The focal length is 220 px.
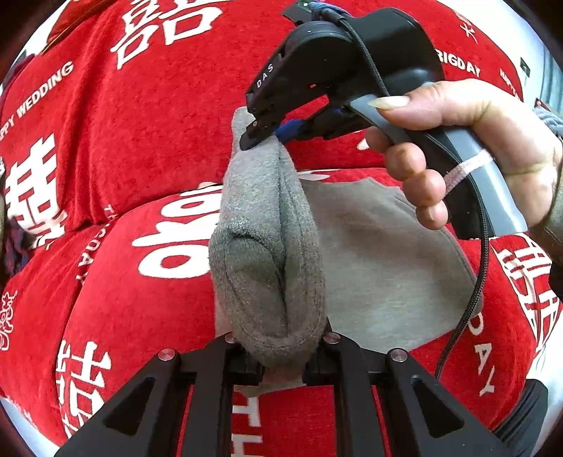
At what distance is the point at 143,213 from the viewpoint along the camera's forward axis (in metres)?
0.362

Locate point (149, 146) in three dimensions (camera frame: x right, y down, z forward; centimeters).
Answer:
(-22.9, -15.9, 29.3)

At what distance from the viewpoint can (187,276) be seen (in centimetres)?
24.1

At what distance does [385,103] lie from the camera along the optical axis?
78mm

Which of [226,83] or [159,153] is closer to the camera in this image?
[226,83]

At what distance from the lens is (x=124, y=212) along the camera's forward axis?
0.383 m

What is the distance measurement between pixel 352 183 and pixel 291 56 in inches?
11.08

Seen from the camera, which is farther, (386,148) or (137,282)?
(137,282)

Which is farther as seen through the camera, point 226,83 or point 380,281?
point 226,83

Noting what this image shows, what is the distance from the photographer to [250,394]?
146mm

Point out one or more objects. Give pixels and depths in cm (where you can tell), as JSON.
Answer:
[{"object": "black cable", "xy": [472, 299]}, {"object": "red sofa cover", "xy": [147, 134], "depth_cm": 28.0}, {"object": "small grey knit garment", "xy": [380, 267], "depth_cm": 20.8}]

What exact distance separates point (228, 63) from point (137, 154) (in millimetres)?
217

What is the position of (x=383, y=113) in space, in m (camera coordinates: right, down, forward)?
(0.047, -0.059, 0.082)

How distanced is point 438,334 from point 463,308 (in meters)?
0.047

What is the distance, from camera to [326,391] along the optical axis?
0.146 m

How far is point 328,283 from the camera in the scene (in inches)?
7.88

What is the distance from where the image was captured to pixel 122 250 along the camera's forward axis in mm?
289

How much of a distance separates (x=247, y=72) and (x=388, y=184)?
319 mm
